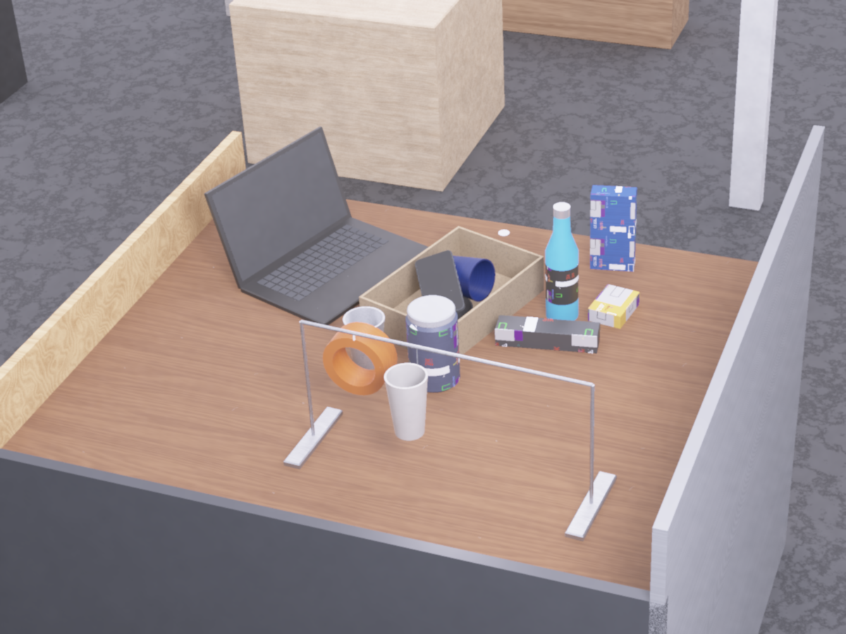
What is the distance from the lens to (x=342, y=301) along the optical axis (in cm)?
317.0

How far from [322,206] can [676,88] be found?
91.99 inches

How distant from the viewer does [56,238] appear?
15.804ft

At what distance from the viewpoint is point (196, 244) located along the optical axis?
11.126 ft

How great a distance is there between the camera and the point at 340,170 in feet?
16.465

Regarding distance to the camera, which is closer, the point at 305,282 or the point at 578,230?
the point at 305,282

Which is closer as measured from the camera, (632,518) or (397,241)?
(632,518)

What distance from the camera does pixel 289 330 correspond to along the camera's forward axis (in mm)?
3119

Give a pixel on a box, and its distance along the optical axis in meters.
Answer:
(547,334), 3.008 meters

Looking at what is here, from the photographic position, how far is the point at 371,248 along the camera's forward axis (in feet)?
10.899

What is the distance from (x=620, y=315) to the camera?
3.059 m

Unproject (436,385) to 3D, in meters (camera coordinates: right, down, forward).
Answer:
(0.023, 0.119, 2.921)

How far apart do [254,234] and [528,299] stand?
0.544 meters

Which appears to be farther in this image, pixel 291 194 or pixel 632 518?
pixel 291 194

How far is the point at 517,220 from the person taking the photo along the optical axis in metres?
4.773

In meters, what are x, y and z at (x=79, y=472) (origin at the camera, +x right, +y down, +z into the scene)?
(-0.516, 0.233, 2.529)

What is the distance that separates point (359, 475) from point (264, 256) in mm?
663

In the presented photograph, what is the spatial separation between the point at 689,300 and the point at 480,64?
6.838ft
